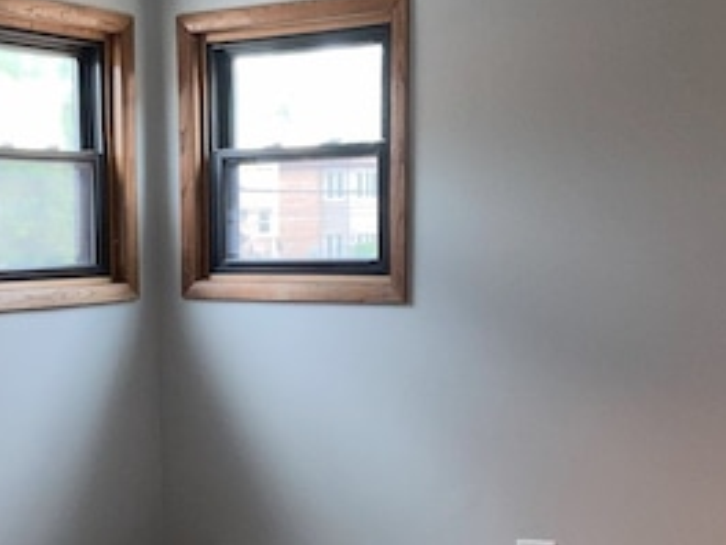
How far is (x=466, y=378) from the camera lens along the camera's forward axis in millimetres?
4703

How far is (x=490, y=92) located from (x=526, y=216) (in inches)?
16.6

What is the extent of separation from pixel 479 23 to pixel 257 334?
1349mm

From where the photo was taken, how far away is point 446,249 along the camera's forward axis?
4.75 meters

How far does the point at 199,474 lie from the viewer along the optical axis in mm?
5262

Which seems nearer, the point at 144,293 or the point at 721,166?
the point at 721,166

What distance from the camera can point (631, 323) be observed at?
4428mm

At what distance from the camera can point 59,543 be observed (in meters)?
4.84

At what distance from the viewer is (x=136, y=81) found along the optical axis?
5187mm

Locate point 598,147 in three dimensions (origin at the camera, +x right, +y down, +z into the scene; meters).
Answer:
(0.72, -0.38, 4.48)

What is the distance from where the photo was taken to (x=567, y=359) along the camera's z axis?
4.53m

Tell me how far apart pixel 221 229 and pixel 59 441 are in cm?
103

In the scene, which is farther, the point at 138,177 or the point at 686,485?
the point at 138,177

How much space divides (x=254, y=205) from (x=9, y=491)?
1.41m

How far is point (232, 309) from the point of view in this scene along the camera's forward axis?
5158mm

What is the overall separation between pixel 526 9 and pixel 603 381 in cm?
120

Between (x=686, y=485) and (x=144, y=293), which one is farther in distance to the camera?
(x=144, y=293)

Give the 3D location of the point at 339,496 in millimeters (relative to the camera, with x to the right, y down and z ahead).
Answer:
(-83, 796, 4950)

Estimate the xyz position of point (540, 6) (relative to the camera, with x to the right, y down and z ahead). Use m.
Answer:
(0.55, -0.83, 4.57)

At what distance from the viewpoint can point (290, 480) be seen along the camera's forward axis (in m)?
5.05

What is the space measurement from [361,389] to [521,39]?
4.20ft
